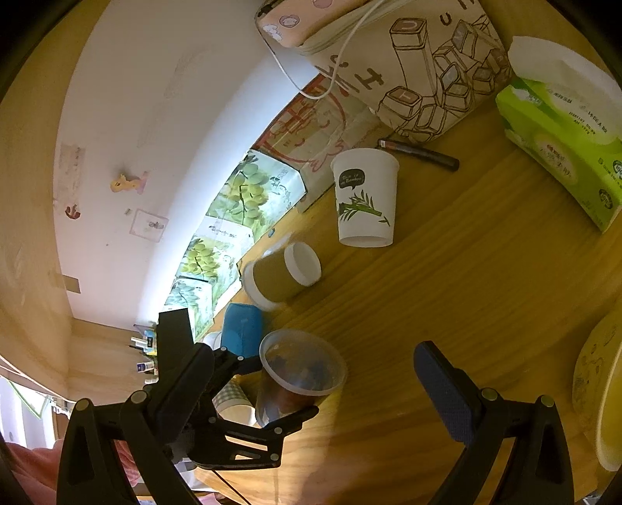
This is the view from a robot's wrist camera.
[request] Tell me whether the spot at pixel (372, 257) is closer to the camera than the spot at pixel (172, 220). True or false?
[reply] True.
[request] Tell me whether the spot at pixel (435, 117) is closer to the camera than the spot at pixel (414, 146). True or false?
[reply] True.
[request] What's the distance from my viewpoint to the spot at pixel (442, 86)? Tell me briefly.
[reply] It's about 15.0 centimeters away.
[request] What distance separates the spot at pixel (414, 146) from the spot at pixel (442, 86)? Tell me briefly.
[reply] Around 7.8 centimeters, point to point.
